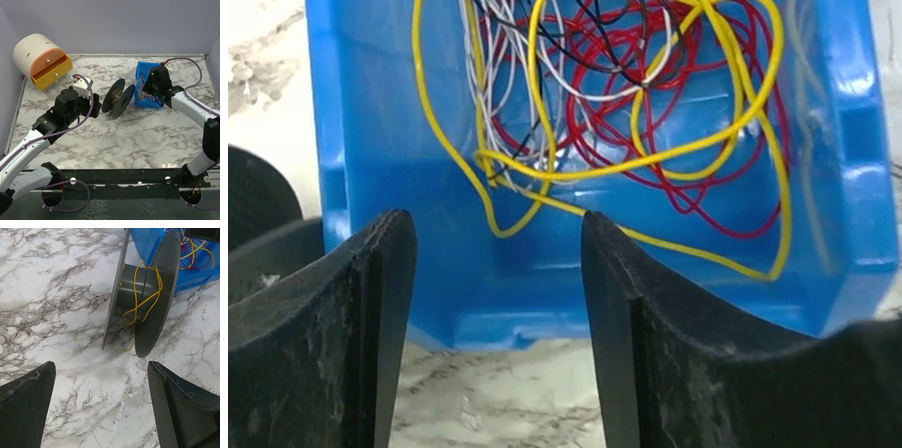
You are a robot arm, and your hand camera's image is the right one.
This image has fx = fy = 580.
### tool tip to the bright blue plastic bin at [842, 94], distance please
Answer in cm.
Roughly 8.8 cm

